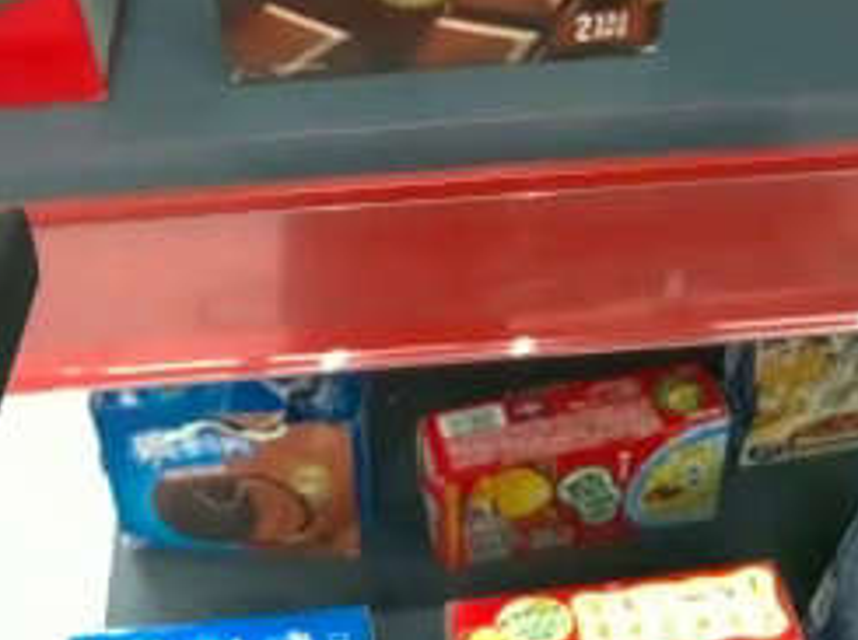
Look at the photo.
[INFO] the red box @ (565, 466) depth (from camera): 54.5 cm.
